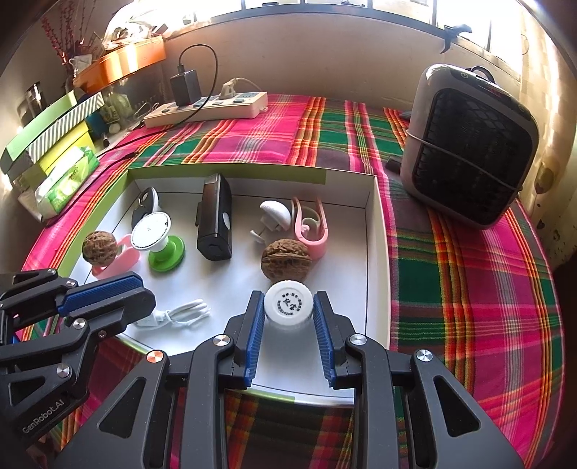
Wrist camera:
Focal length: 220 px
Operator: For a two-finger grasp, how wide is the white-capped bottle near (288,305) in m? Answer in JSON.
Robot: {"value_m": 0.025}
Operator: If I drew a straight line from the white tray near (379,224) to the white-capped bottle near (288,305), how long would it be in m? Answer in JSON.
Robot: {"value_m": 0.074}
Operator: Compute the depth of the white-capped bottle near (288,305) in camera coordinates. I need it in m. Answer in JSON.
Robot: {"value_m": 0.111}
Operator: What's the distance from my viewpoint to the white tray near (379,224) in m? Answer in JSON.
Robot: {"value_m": 0.130}
